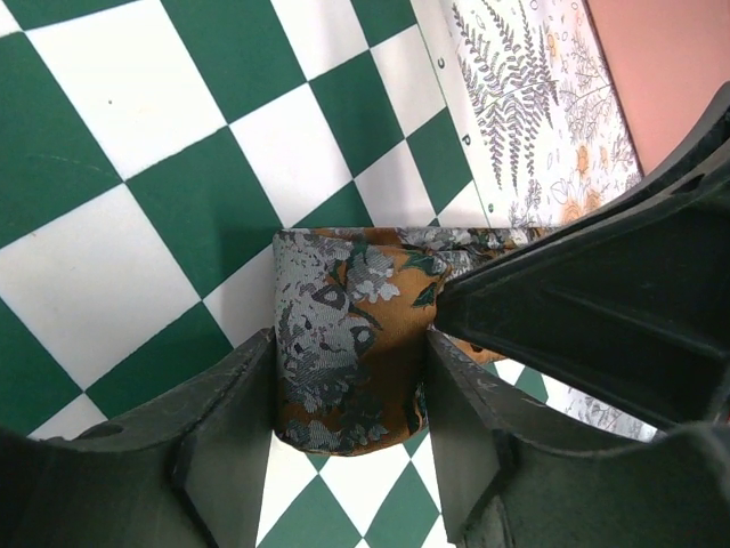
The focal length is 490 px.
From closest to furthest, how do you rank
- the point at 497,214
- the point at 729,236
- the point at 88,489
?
1. the point at 88,489
2. the point at 729,236
3. the point at 497,214

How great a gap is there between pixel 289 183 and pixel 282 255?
3.8cm

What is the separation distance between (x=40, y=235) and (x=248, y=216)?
5.6 cm

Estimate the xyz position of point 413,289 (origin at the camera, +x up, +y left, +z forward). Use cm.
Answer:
(-0.4, -1.2, 12.6)

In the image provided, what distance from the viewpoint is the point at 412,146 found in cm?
20.8

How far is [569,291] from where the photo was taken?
14.4 centimetres

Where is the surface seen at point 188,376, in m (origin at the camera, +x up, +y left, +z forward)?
(-0.028, 0.049, 0.135)

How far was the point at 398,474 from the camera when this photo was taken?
0.20 metres

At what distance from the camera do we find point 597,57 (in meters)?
0.37

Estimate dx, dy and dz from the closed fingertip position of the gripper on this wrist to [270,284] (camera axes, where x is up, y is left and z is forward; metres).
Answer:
(0.017, 0.025, 0.006)

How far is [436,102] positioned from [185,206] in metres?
0.13

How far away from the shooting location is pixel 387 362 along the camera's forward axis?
125 millimetres

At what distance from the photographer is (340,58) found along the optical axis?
0.584ft

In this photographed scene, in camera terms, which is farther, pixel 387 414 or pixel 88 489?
pixel 387 414

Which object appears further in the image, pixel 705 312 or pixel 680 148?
pixel 680 148

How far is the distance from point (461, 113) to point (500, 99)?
4.3cm

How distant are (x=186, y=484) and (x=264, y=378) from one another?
2.07 inches

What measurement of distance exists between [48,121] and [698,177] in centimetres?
16.1

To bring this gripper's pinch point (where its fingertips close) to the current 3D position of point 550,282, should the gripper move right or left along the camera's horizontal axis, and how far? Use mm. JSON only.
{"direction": "right", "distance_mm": 59}

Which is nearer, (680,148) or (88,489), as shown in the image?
(88,489)

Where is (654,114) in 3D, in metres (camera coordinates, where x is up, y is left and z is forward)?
(0.127, -0.231, 0.394)

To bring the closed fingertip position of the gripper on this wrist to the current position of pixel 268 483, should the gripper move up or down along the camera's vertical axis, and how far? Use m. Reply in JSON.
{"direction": "down", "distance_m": 0.046}

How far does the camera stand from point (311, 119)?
168mm

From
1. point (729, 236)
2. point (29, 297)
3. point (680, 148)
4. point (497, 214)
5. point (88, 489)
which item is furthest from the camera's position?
point (497, 214)

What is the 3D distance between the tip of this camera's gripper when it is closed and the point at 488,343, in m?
0.04

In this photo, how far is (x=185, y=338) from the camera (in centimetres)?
13.4

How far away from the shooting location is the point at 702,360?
13.3 centimetres
